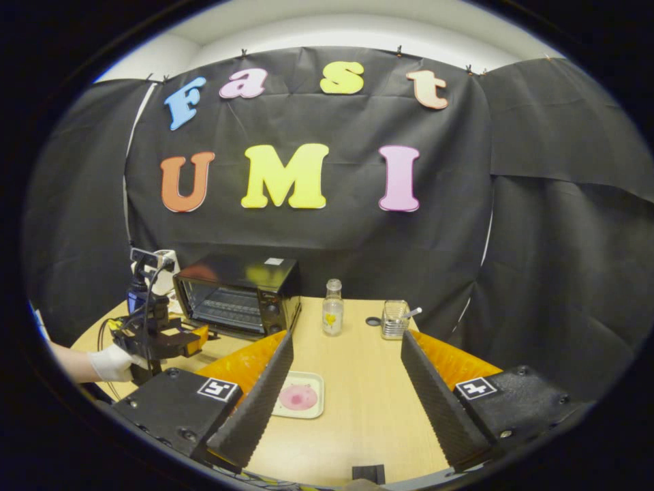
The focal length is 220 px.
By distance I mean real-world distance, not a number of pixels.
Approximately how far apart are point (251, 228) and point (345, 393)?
2.491 feet

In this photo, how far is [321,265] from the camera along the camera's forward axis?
90.6 cm

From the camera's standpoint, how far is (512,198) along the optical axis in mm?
606

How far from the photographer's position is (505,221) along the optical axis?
0.655 metres

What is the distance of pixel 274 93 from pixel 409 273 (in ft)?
3.778

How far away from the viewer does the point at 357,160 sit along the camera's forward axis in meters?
0.811

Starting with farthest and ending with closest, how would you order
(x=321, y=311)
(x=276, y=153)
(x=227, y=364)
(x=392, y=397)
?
(x=276, y=153) > (x=321, y=311) > (x=392, y=397) > (x=227, y=364)

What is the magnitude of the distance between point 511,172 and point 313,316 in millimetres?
1003

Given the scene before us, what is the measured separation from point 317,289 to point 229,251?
1.407ft

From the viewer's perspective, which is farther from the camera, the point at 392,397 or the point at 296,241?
the point at 296,241

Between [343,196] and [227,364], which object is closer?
[227,364]

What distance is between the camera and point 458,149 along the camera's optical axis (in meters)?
0.741

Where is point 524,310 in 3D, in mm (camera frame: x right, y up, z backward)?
(698, -261, -496)

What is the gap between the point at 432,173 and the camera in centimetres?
78.0

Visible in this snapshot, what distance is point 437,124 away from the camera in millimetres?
725

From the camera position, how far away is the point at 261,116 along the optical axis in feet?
2.609

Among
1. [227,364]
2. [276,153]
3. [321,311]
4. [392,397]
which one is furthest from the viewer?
[276,153]

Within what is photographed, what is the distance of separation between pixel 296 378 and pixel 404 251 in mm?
673

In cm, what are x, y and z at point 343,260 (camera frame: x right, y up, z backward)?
(6.5, -6.8, -89.0)

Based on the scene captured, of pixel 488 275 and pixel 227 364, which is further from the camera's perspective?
pixel 488 275

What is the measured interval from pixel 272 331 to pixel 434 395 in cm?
51.7

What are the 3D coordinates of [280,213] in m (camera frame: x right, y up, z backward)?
(-0.193, 0.151, -0.873)

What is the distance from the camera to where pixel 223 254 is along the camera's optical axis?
0.720 meters
